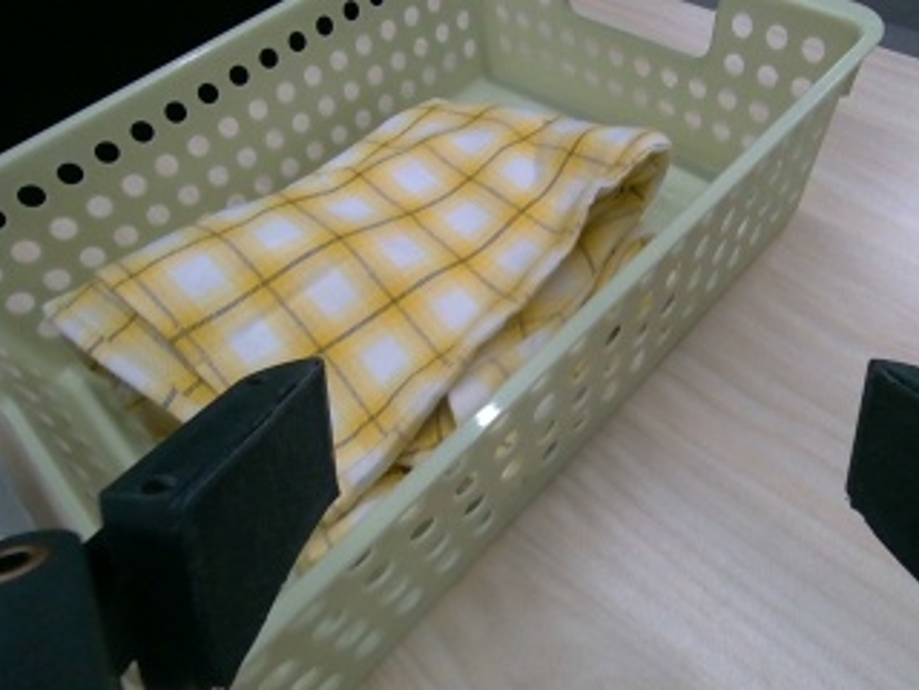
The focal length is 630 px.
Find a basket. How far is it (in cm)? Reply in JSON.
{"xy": [248, 110], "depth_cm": 26.8}
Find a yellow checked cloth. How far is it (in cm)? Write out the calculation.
Pixel: (426, 254)
Edges: (183, 418), (568, 118)
Size in the image = √((568 − 183)² + (418 − 118)²) = 488 px
Real size ≈ 17.5 cm
Distance = focal length × real size ÷ size in the image = 630 × 17.5 ÷ 488 = 22.6 cm
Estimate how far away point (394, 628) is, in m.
0.18
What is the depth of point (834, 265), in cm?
25.6
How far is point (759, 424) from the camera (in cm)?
21.9
